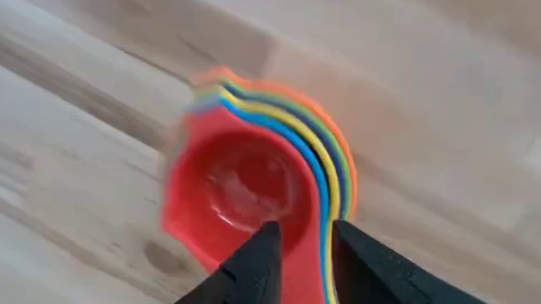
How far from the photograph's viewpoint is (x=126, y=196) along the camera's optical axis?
233 millimetres

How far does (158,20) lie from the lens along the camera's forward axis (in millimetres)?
208

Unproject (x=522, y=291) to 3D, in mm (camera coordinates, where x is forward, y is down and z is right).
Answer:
(193, 76, 138)

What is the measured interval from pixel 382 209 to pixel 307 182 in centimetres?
7.9

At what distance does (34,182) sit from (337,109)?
206 mm

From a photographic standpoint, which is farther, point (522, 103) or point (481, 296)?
point (481, 296)

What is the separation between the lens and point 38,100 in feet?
0.766

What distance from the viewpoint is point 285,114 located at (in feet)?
0.468

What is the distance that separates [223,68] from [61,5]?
0.344 ft

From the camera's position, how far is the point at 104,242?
24.3cm

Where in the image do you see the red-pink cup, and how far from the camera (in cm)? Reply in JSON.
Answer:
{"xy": [240, 189], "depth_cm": 15.8}

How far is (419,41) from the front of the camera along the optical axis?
182 millimetres

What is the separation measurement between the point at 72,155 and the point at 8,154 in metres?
0.050

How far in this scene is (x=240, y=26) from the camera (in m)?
0.199

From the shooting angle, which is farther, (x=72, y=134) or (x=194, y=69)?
(x=72, y=134)

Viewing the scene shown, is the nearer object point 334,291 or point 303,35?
point 334,291

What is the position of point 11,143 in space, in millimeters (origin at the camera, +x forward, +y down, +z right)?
(244, -5, -172)

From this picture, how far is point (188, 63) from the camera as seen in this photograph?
209mm
